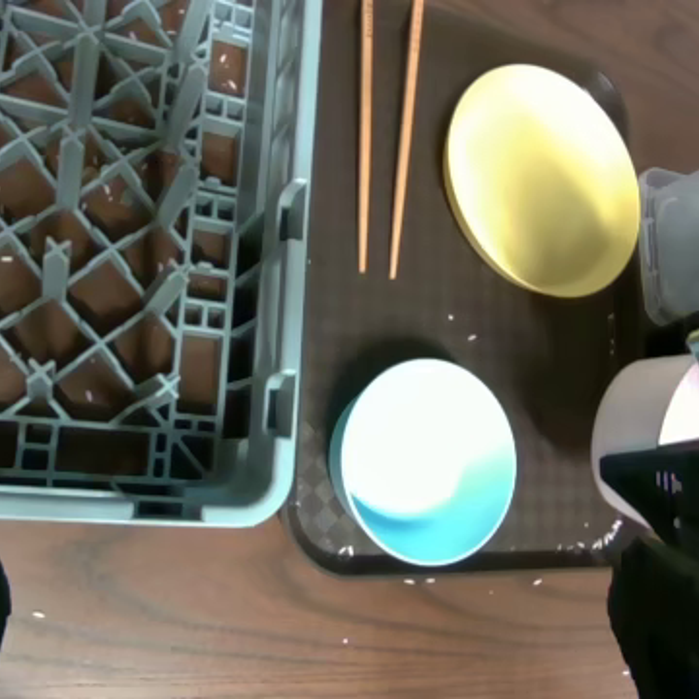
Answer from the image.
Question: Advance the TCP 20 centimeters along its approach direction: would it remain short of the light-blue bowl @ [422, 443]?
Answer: Yes.

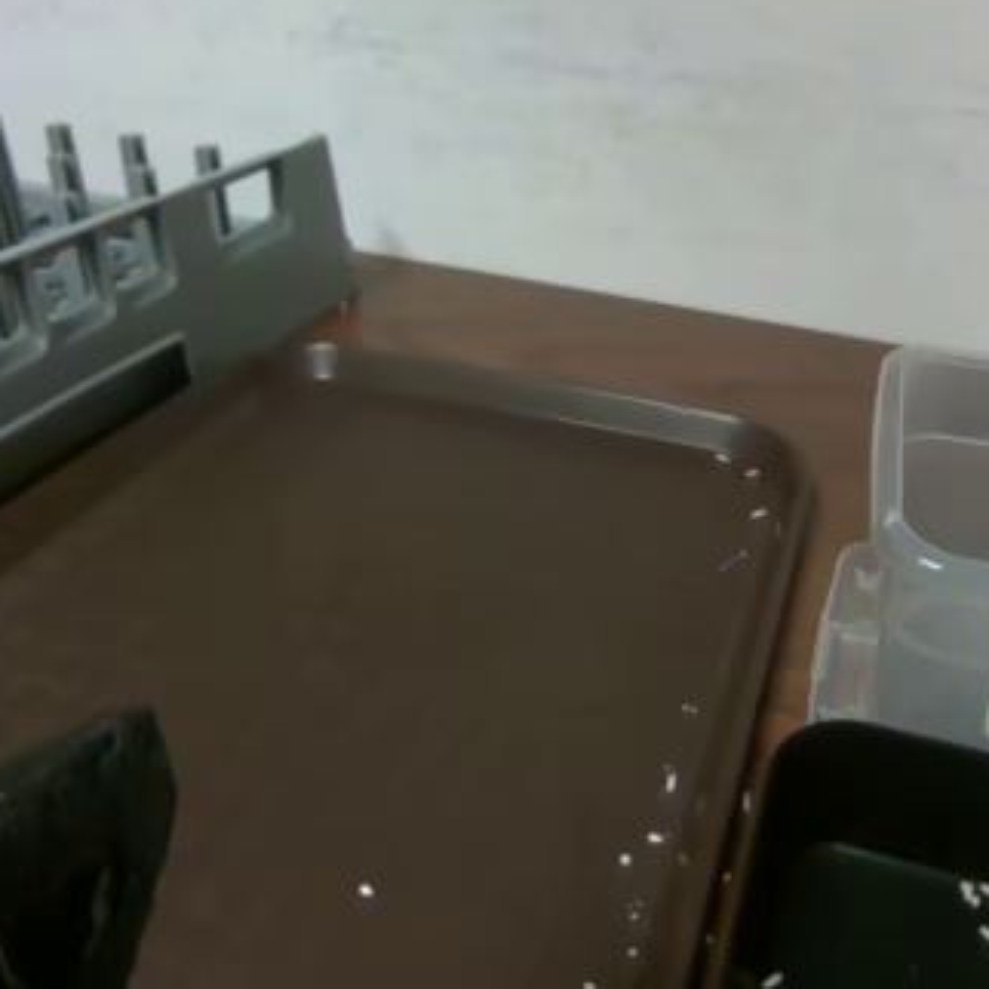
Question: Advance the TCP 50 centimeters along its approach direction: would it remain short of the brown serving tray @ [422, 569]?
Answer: No.

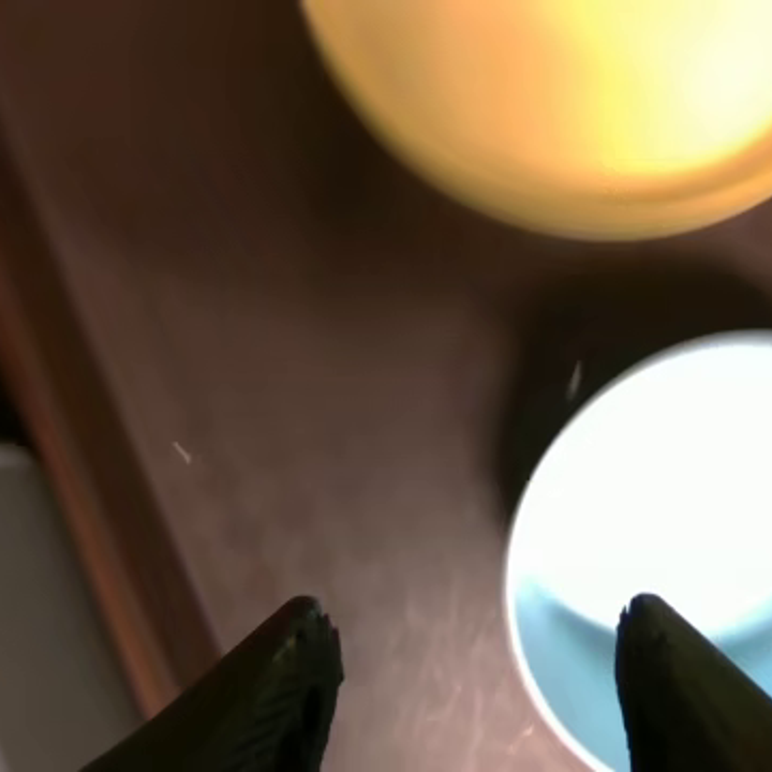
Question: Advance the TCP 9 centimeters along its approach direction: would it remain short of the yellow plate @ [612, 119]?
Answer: Yes.

